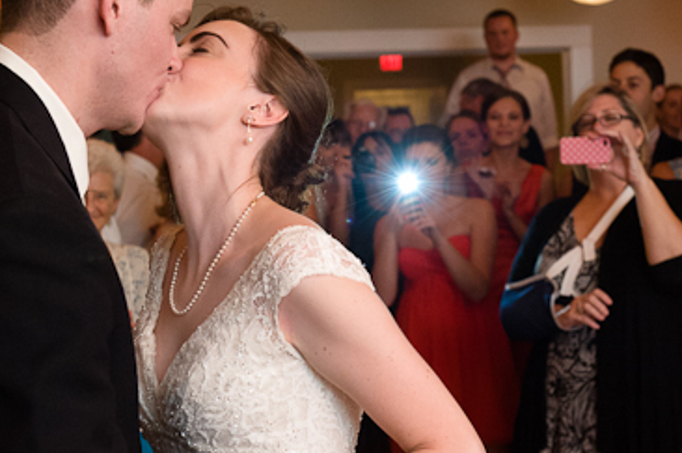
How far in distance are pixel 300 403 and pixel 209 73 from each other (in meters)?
0.44

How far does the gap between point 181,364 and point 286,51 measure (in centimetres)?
44

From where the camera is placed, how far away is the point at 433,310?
117 inches

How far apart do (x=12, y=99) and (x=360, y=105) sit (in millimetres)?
3347

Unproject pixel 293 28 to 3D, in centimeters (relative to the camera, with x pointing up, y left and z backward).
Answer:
(112, 27, -573)

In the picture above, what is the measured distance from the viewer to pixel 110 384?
2.62 ft

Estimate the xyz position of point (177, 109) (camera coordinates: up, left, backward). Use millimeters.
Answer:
(149, 206, -1284)

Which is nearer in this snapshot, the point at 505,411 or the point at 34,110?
the point at 34,110

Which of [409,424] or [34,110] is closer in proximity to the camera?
[34,110]

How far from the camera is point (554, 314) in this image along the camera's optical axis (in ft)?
7.78

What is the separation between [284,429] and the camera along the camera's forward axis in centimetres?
118

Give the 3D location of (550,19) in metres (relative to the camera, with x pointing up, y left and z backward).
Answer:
(1.19, -1.21, -5.77)

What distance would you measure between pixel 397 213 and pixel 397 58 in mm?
1487

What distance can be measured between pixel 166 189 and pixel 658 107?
2.45 meters

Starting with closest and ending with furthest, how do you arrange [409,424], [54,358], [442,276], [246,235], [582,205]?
[54,358]
[409,424]
[246,235]
[582,205]
[442,276]

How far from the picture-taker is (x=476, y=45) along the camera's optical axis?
574cm

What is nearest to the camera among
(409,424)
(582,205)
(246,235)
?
(409,424)

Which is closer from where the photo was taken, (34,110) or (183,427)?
(34,110)

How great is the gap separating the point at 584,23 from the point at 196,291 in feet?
16.1

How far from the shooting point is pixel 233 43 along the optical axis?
4.37 feet

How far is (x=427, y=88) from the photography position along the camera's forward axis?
22.5 feet

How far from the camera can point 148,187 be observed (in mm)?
3312

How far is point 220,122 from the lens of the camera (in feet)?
4.31
